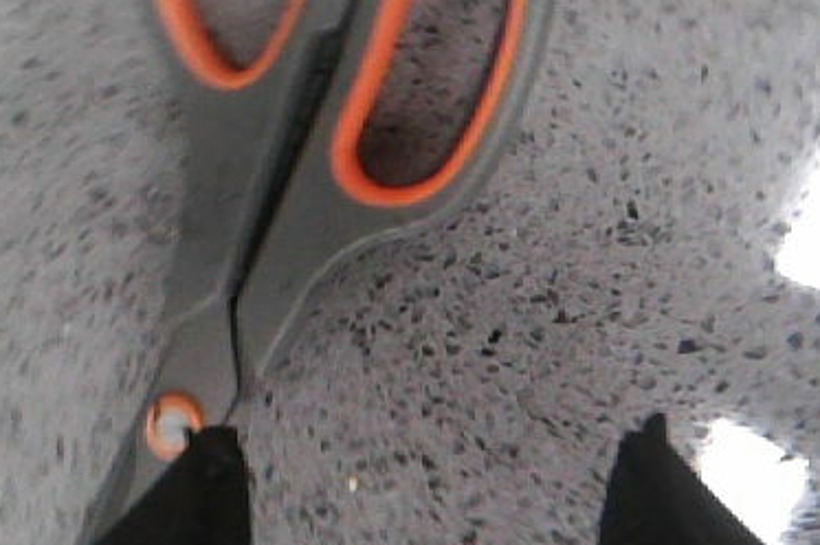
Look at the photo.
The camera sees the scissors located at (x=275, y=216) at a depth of 0.195 meters.
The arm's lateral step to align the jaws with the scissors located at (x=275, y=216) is 0.026 meters left.
